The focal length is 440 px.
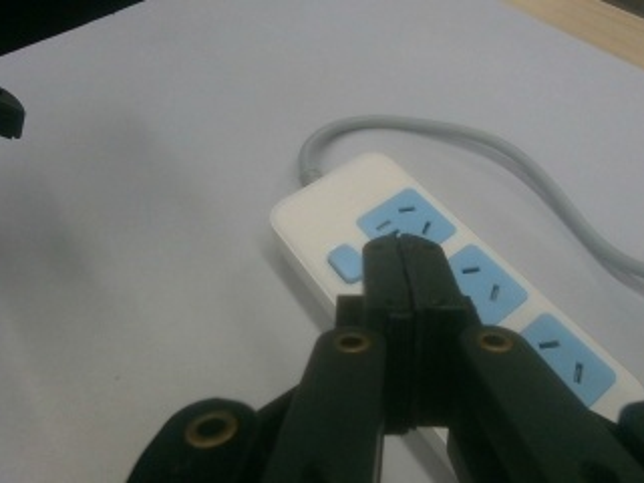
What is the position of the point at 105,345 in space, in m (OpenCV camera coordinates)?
(-0.102, 0.049, 0.217)

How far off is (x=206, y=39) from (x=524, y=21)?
0.252 meters

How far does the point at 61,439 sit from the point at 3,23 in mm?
385

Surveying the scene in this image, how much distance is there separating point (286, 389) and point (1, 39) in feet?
1.325

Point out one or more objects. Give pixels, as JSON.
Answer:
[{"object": "power strip", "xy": [457, 272]}]

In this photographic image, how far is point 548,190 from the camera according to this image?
23.3cm

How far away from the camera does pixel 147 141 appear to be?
29.4 centimetres

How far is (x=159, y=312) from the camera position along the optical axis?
22.3 centimetres

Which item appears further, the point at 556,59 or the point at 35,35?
the point at 35,35

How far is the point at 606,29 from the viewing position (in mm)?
332

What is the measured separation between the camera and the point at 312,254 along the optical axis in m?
0.198

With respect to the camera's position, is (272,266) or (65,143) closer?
(272,266)

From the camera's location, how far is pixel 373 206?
208mm

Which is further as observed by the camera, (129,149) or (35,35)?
(35,35)

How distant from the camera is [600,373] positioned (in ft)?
0.499

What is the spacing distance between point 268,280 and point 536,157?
172mm

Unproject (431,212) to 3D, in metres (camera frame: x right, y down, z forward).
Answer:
(0.051, -0.014, 0.201)

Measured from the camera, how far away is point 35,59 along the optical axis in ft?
1.180
